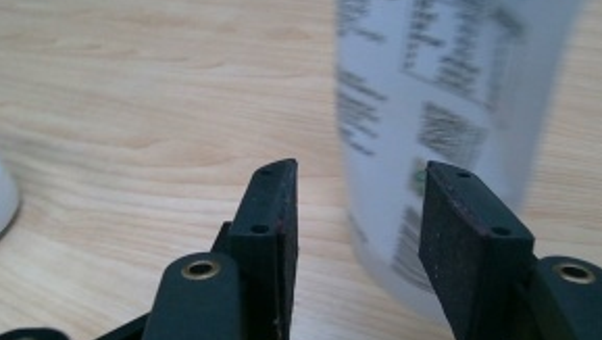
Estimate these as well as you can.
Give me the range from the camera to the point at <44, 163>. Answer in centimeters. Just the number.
26.6
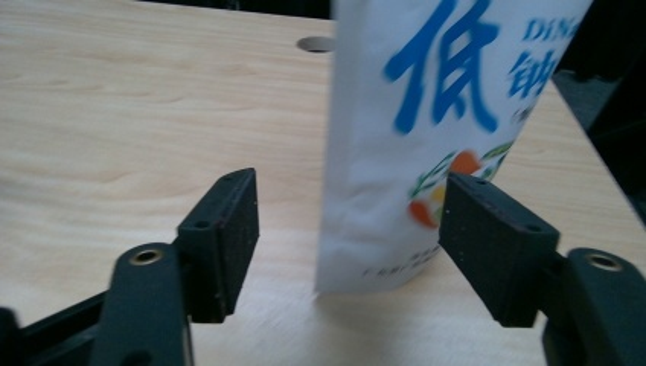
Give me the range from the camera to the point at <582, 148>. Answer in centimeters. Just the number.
25.3
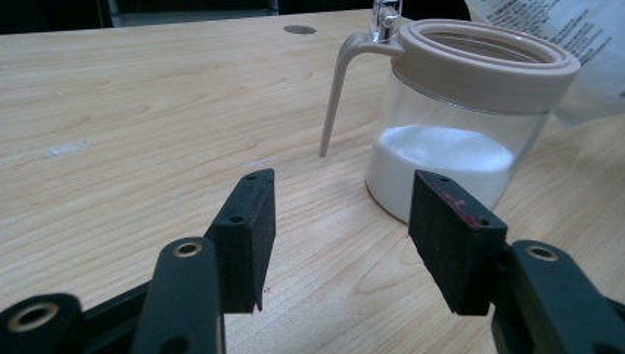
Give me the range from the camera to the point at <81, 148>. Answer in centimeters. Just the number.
21.1
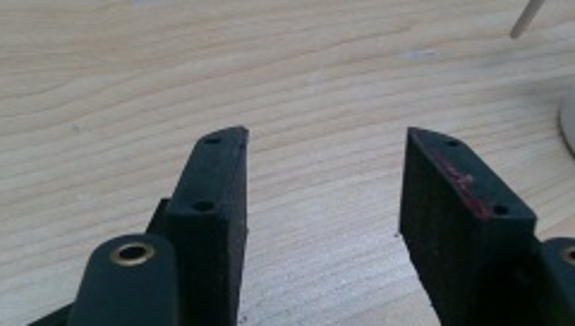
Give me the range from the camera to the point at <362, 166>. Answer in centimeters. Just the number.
18.2
